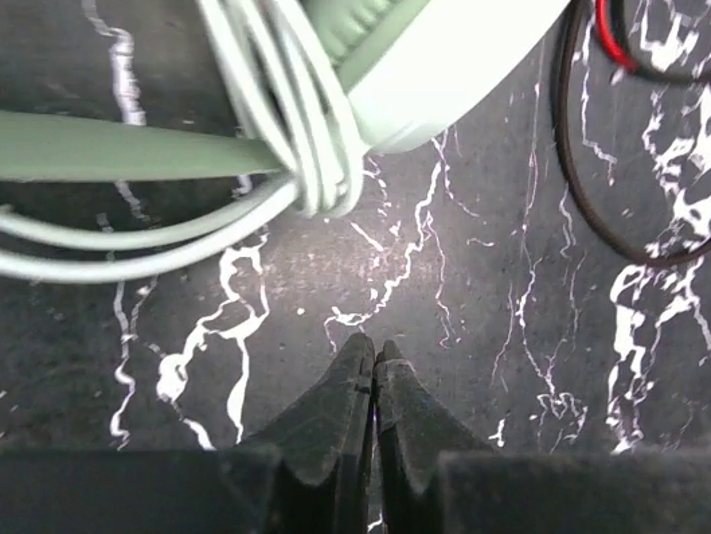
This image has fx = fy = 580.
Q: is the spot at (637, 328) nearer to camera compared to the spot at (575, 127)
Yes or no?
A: No
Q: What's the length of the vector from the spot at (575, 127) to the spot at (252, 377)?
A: Looks like 18 cm.
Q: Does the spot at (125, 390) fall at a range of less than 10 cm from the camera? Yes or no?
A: No
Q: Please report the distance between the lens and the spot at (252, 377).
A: Its depth is about 25 cm.
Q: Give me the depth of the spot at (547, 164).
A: That's 25 cm.
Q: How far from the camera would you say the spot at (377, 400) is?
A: About 10 cm.
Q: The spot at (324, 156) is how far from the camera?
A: Maybe 15 cm.
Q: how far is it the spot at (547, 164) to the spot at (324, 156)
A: I get 14 cm.
